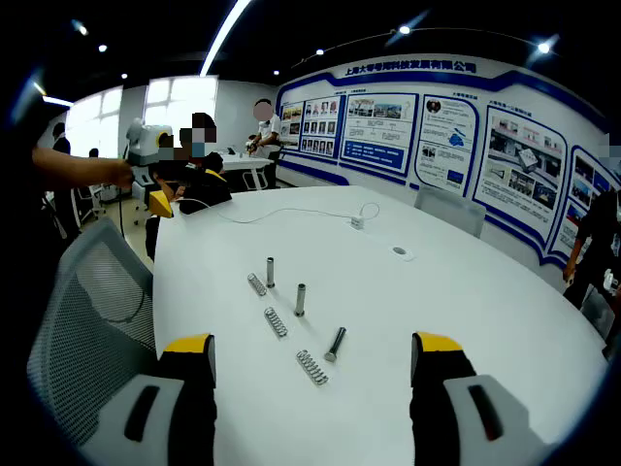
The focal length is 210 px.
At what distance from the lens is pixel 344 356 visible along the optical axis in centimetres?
24.4

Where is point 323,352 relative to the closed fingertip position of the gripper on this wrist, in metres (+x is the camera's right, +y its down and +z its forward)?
(0.009, 0.092, 0.122)

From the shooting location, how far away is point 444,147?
65.25 inches

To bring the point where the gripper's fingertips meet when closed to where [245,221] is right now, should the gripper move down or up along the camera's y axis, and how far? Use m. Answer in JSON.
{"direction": "up", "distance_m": 0.117}

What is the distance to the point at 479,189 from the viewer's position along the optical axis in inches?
57.87

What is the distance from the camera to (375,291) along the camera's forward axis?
14.88 inches

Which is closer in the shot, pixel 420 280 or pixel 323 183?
pixel 420 280

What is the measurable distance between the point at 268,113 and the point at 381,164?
1627mm

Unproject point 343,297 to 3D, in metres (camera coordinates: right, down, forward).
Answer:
(0.052, 0.104, 0.355)

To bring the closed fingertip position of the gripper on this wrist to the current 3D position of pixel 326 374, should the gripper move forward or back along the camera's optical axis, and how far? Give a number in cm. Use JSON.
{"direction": "forward", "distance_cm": 9.2}

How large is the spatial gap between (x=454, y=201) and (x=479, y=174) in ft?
3.54

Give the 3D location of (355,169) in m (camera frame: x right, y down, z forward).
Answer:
(0.594, -1.006, 2.759)

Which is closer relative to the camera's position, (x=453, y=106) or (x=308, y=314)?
(x=308, y=314)

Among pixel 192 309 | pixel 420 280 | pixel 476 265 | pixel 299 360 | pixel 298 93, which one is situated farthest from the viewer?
pixel 298 93

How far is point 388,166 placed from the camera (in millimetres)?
2313

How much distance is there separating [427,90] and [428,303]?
240.8 centimetres

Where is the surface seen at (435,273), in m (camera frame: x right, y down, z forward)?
(0.312, 0.086, 0.456)

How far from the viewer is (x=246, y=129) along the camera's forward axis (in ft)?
13.24

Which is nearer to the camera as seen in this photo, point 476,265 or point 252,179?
point 476,265

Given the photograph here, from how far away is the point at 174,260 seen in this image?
0.38m

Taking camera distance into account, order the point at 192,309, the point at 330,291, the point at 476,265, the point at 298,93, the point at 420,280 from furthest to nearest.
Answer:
the point at 298,93, the point at 476,265, the point at 420,280, the point at 330,291, the point at 192,309

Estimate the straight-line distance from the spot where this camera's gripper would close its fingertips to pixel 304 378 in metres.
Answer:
0.14

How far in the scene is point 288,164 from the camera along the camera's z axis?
13.618 ft

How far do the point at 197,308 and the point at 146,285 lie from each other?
15.1 centimetres

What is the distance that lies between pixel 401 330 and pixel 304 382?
0.587 ft

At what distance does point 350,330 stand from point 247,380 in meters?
0.17

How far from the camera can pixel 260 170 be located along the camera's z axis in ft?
7.97
